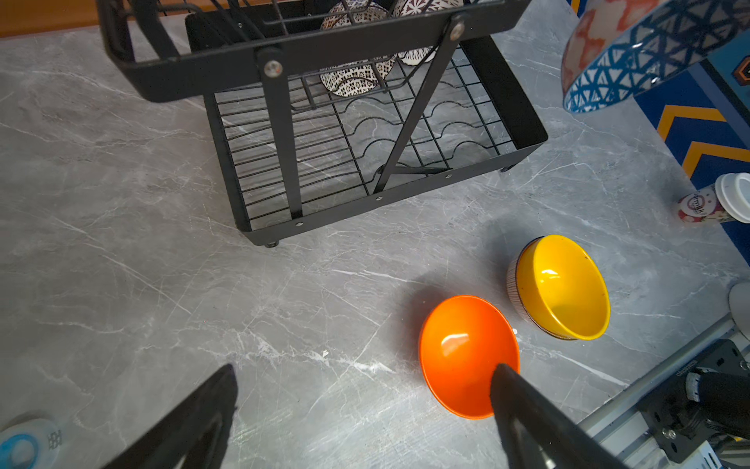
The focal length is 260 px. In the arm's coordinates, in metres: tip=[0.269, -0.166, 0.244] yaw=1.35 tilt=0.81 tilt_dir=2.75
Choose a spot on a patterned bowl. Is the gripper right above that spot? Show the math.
Patterned bowl: at (636, 41)
Where the gripper would land: (334, 342)
Offset right in the picture ≈ 0.211 m
Offset up in the picture ≈ 0.209 m
Picture right, in the arm's axes = (cos(yaw), sin(yaw)) = (cos(1.35), sin(1.35)) = (0.219, 0.976)
Picture up, in the arm's axes = (-sin(yaw), cos(yaw)) = (-0.976, 0.219)
Move = offset right · picture right + offset up · picture up = 0.211 · (0.219, 0.976) + 0.209 · (-0.976, 0.219) = (-0.158, 0.252) m
New position = tip + move = (0.269, -0.166) + (-0.158, 0.252) = (0.111, 0.086) m
Distance to move = √((-0.158)² + 0.252²) = 0.297 m
Lined up (within 0.02 m)? 0.297 ≥ 0.02, so no
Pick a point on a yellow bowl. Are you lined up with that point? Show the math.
Yellow bowl: at (558, 289)
Where the gripper would land: (334, 342)
Offset right in the picture ≈ 0.285 m
Offset up in the picture ≈ 0.058 m
Picture right, in the arm's axes = (cos(yaw), sin(yaw)) = (cos(1.35), sin(1.35)) = (0.219, 0.976)
Picture up, in the arm's axes = (-sin(yaw), cos(yaw)) = (-0.976, 0.219)
Move = offset right · picture right + offset up · picture up = 0.285 · (0.219, 0.976) + 0.058 · (-0.976, 0.219) = (0.006, 0.291) m
New position = tip + move = (0.269, -0.166) + (0.006, 0.291) = (0.275, 0.125) m
Distance to move = √(0.006² + 0.291²) = 0.291 m
Lined up (within 0.02 m)? 0.291 ≥ 0.02, so no
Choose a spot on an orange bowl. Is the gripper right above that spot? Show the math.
Orange bowl: at (467, 339)
Where the gripper would land: (334, 342)
Offset right in the picture ≈ 0.157 m
Offset up in the picture ≈ 0.003 m
Picture right, in the arm's axes = (cos(yaw), sin(yaw)) = (cos(1.35), sin(1.35)) = (0.219, 0.976)
Picture up, in the arm's axes = (-sin(yaw), cos(yaw)) = (-0.976, 0.219)
Move = offset right · picture right + offset up · picture up = 0.157 · (0.219, 0.976) + 0.003 · (-0.976, 0.219) = (0.031, 0.154) m
New position = tip + move = (0.269, -0.166) + (0.031, 0.154) = (0.300, -0.012) m
Distance to move = √(0.031² + 0.154²) = 0.157 m
Lined up (within 0.02 m)? 0.157 ≥ 0.02, so no
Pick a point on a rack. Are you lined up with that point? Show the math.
Rack: at (321, 157)
Where the gripper would land: (334, 342)
Offset right in the picture ≈ -0.027 m
Offset up in the picture ≈ 0.229 m
Picture right, in the arm's axes = (cos(yaw), sin(yaw)) = (cos(1.35), sin(1.35)) = (0.219, 0.976)
Picture up, in the arm's axes = (-sin(yaw), cos(yaw)) = (-0.976, 0.219)
Move = offset right · picture right + offset up · picture up = -0.027 · (0.219, 0.976) + 0.229 · (-0.976, 0.219) = (-0.229, 0.024) m
New position = tip + move = (0.269, -0.166) + (-0.229, 0.024) = (0.040, -0.142) m
Distance to move = √((-0.229)² + 0.024²) = 0.230 m
Lined up (within 0.02 m)? 0.230 ≥ 0.02, so no
